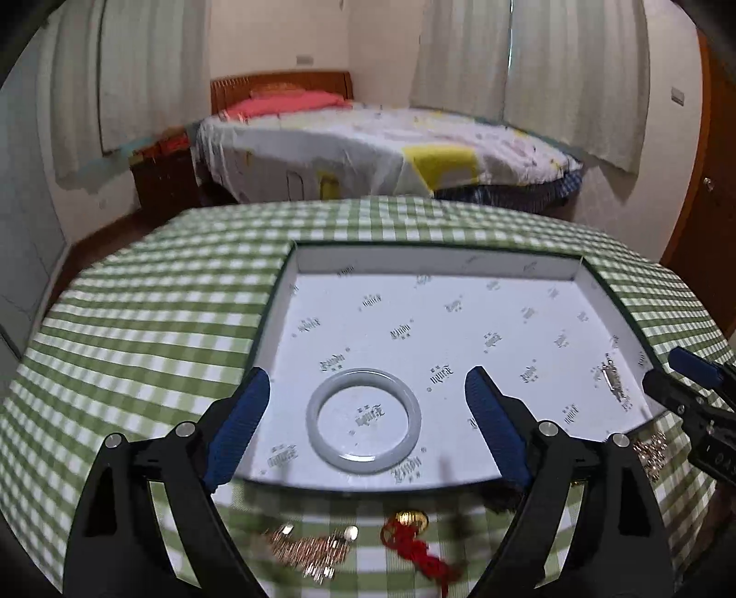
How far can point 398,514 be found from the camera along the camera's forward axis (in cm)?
11.5

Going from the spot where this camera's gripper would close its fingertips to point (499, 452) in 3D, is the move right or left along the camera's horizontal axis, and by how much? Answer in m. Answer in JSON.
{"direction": "right", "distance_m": 0.043}

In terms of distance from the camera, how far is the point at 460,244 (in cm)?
27.0

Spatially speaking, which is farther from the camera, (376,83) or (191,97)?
(376,83)

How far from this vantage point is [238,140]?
1.040m

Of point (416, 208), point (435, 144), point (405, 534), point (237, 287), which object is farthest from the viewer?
point (435, 144)

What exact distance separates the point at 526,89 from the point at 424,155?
56.30 inches

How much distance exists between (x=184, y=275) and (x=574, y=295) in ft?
1.471

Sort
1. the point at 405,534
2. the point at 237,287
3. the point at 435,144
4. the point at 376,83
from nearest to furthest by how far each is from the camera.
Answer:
the point at 405,534
the point at 237,287
the point at 435,144
the point at 376,83

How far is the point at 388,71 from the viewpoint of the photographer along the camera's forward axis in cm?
187.5

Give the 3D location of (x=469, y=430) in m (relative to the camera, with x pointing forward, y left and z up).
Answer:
(0.158, -0.064, -0.085)

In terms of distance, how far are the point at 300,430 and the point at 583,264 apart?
13.26 inches

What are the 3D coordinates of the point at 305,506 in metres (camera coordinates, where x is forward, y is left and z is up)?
(0.121, 0.035, -0.114)

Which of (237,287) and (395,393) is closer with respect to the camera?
(395,393)

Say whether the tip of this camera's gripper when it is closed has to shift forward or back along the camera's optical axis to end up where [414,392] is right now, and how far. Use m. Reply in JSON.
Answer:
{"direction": "forward", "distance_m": 0.049}

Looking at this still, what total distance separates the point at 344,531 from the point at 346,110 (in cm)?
195.1

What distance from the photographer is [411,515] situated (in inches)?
4.50

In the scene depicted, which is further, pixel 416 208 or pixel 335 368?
pixel 416 208

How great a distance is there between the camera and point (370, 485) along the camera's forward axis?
0.434 ft

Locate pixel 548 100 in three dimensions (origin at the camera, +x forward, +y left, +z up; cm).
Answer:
(106.3, -101.7, 111.1)

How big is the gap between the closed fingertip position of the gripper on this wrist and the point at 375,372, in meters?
0.054

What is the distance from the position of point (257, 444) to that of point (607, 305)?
0.341 metres

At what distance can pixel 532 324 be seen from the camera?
0.749 ft

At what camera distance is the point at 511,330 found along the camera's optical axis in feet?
0.730

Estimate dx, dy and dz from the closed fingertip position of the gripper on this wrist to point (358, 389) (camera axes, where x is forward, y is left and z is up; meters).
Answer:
(0.050, 0.007, -0.026)

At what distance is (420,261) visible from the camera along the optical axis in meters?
0.272

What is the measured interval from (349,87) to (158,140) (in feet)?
6.048
